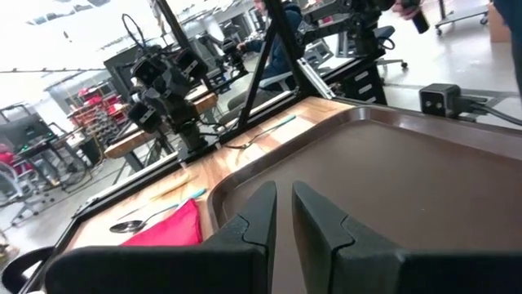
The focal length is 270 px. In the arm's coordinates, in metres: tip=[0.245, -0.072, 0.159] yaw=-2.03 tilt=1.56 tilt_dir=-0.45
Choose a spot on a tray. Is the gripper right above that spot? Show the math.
Tray: at (418, 171)
Where the gripper would land: below the image
Offset right in the image ≈ 0.129 m
Offset up in the image ≈ 0.202 m
Image right, in the arm's axes = (cos(yaw), sin(yaw)) = (cos(-2.03), sin(-2.03)) = (-0.443, -0.896)
Image up, in the arm's axes = (-sin(yaw), cos(yaw)) = (0.896, -0.443)
Move = offset right × image right + offset up × image up = 0.129 × (-0.443, -0.896) + 0.202 × (0.896, -0.443) = (0.124, -0.205) m
New position = tip + move = (0.245, -0.072) + (0.124, -0.205) = (0.369, -0.277) m
Distance to move = √(0.124² + (-0.205)²) = 0.240 m
Lined up (within 0.02 m)? 0.240 ≥ 0.02, so no
